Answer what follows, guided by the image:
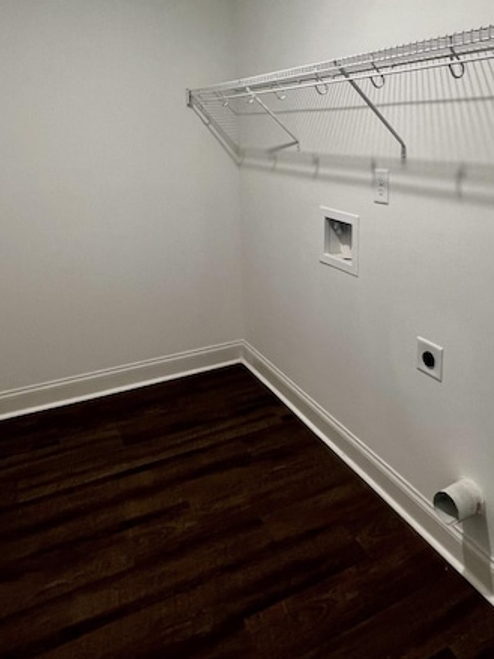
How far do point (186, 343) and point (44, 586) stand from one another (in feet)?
4.86

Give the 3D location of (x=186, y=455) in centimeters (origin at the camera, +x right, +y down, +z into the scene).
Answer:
(-26, 52, 247)

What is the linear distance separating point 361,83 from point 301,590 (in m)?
1.73

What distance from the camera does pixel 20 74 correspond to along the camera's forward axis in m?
2.25

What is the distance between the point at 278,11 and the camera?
83.4 inches

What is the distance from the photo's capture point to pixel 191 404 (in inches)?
113

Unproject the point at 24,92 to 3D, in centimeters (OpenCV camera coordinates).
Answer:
(-109, -117, 229)

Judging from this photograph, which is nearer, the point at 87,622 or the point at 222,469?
the point at 87,622

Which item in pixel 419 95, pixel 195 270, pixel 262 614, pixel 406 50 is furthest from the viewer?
pixel 195 270

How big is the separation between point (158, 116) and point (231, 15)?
748mm

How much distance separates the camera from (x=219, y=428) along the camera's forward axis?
104 inches

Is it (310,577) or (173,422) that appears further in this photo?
(173,422)

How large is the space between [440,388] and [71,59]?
2260 millimetres

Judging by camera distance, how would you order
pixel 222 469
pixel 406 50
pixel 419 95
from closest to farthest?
pixel 406 50, pixel 419 95, pixel 222 469

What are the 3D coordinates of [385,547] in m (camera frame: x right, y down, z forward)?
(0.50, 0.72, 1.95)

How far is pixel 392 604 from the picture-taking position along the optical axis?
1.75m

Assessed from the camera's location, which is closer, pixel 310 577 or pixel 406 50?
pixel 406 50

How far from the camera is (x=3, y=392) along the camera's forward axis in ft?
9.19

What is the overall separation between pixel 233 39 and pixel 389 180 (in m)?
1.58

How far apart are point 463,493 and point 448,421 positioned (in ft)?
0.69

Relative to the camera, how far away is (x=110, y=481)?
2.35 metres

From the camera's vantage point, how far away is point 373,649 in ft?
5.37

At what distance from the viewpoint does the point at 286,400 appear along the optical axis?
2.84 metres
